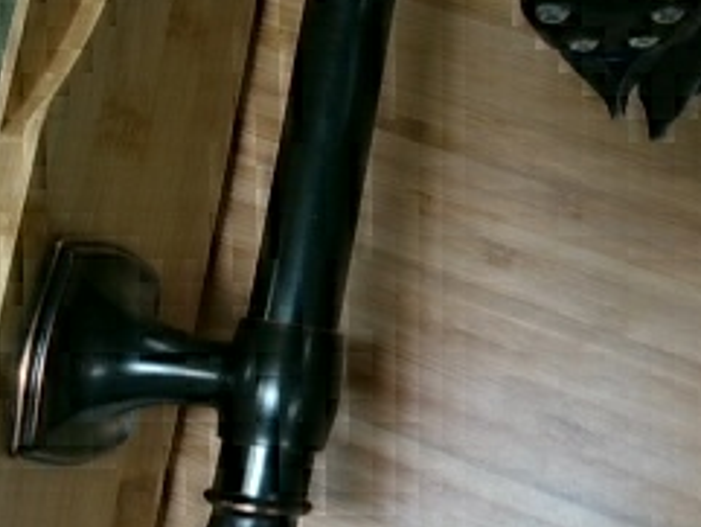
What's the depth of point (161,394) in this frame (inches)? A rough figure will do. 8 inches.
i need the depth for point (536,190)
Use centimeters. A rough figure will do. 27 centimeters.
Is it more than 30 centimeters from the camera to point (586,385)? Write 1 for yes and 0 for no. 0
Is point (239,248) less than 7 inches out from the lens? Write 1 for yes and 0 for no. 0
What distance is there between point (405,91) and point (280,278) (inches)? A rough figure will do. 4 inches.
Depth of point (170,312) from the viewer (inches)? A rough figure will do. 10 inches.
